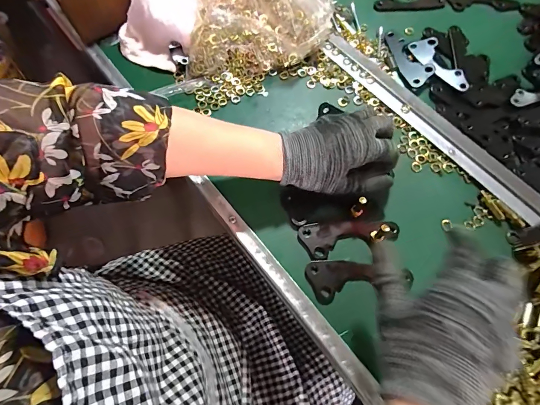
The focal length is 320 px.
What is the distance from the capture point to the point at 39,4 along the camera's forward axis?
0.973 m

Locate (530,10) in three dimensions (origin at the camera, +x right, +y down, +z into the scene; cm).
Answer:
(40.4, -29.7, 50.2)

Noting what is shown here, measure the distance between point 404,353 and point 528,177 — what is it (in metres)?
0.309

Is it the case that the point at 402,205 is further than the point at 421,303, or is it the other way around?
the point at 402,205

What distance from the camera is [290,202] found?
38.3cm

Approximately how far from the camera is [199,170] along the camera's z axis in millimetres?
326

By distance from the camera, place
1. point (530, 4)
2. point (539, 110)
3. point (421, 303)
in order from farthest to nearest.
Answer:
point (530, 4) → point (539, 110) → point (421, 303)

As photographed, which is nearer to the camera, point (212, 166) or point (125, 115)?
point (125, 115)

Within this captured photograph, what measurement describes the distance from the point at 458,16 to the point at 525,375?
495mm

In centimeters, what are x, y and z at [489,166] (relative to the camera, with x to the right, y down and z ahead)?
(27.0, -4.4, 39.9)

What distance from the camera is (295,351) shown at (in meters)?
0.497

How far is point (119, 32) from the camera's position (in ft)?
1.554

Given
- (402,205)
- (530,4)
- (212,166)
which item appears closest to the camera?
(212,166)

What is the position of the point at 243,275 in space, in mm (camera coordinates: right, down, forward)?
(-42, 118, 521)

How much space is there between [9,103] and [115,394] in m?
0.201

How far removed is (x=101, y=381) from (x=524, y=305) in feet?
1.257

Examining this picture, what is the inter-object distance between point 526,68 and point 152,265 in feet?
2.004

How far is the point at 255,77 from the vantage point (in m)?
0.459

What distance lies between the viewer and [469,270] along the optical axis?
0.237 metres

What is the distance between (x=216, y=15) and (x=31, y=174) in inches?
13.12

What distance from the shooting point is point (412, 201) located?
1.264 feet

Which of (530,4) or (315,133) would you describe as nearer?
(315,133)

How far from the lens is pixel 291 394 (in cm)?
43.2
